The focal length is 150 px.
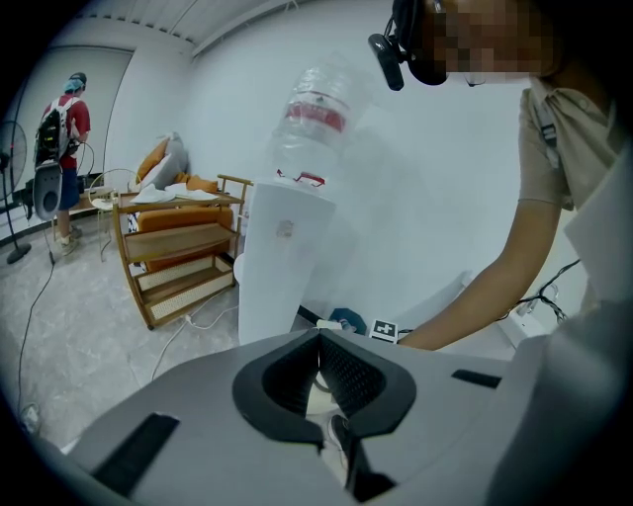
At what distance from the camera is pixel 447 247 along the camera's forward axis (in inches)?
23.31

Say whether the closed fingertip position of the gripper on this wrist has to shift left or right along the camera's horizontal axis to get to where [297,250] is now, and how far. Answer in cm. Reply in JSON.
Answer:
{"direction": "left", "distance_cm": 7.9}

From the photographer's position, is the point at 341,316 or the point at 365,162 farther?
the point at 341,316

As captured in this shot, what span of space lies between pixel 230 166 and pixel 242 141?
224 mm

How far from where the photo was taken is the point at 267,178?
17.22 inches

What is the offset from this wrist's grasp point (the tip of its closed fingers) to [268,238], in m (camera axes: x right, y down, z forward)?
(-0.166, -0.102, 0.367)

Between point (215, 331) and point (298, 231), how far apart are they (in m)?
0.796

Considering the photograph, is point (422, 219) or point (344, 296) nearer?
point (422, 219)

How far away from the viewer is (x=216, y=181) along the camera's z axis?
1.003 m

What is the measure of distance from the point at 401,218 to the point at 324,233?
1.330 ft

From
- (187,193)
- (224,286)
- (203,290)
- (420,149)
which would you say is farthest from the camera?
(224,286)

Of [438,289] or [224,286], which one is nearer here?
[438,289]

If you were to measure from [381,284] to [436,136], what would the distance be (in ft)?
2.642

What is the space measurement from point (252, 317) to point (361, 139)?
39.96 inches

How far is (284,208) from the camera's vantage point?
1.463 ft

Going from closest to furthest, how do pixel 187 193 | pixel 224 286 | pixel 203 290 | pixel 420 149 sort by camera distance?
pixel 420 149 → pixel 187 193 → pixel 203 290 → pixel 224 286

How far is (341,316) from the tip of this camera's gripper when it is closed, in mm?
845

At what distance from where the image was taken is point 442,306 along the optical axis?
25.82 inches

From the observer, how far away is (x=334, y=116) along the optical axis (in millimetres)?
378

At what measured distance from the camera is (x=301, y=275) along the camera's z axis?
23.83 inches

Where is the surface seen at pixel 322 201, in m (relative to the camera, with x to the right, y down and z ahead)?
(0.021, -0.174, 0.479)

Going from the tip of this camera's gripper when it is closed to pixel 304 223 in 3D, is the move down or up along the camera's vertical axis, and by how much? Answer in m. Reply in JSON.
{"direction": "up", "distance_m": 0.153}

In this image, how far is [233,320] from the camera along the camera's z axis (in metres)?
0.854

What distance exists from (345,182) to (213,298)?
115.5cm

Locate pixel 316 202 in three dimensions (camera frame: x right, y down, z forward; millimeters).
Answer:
(-2, -168, 472)

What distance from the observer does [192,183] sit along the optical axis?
1092mm

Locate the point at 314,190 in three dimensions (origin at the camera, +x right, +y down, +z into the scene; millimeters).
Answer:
(-10, -229, 516)
